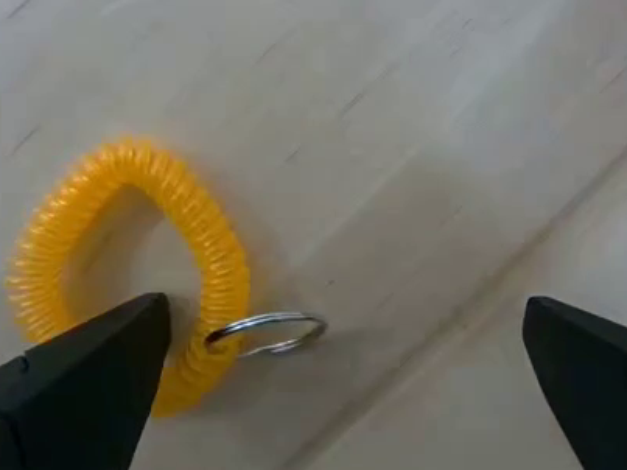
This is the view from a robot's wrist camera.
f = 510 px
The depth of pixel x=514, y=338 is 4.3 inches.
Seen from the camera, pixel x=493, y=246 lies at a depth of 4.2 inches.
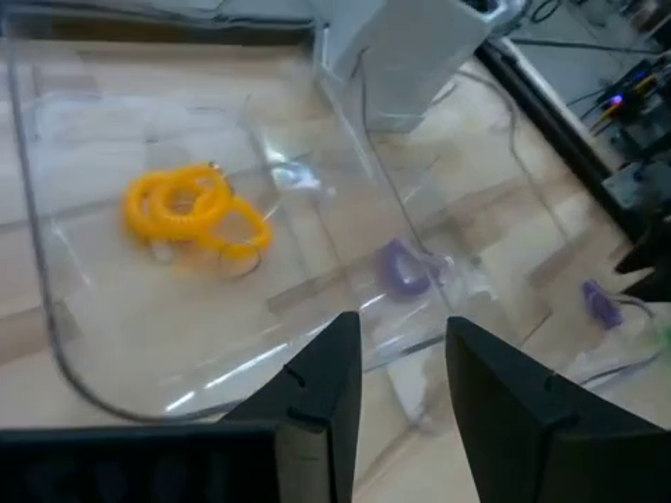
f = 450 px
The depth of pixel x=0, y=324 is 8.6 inches.
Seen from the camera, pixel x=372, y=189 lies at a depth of 15.7 inches.
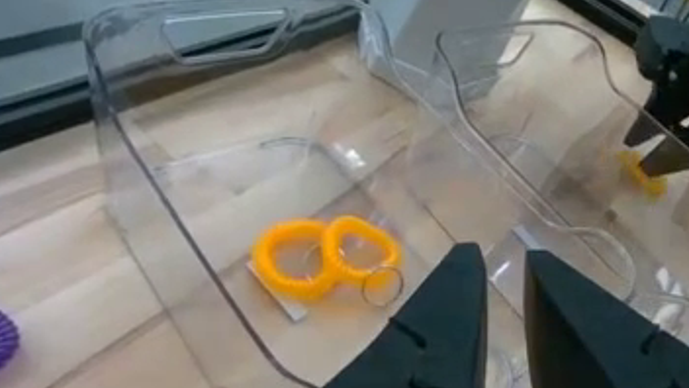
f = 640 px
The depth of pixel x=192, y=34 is 17.2 inches.
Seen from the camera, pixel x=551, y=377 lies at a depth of 3.3 inches.
